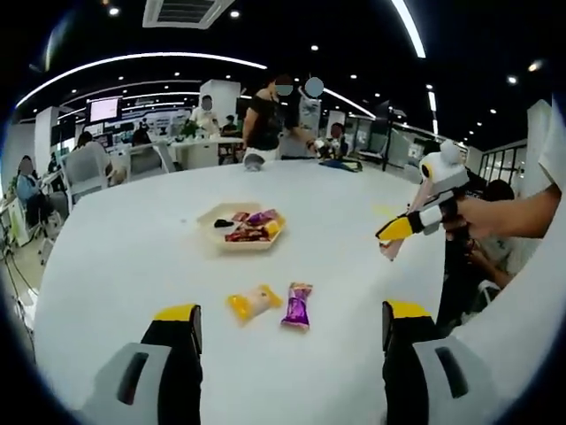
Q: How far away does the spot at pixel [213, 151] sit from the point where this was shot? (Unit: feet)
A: I'd say 8.6 feet.
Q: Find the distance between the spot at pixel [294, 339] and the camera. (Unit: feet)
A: I'd say 0.7 feet.
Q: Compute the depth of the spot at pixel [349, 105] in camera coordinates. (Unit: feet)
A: Approximately 15.6 feet.
